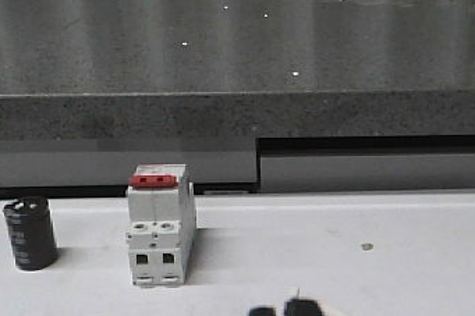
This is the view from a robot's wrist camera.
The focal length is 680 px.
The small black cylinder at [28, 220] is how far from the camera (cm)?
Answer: Depth: 48.2 cm.
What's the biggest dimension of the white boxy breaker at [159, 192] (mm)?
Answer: Probably 83 mm.
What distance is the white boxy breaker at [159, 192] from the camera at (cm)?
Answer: Roughly 45.9 cm.
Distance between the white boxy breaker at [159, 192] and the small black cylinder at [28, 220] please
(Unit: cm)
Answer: About 10.0 cm, straight-line.
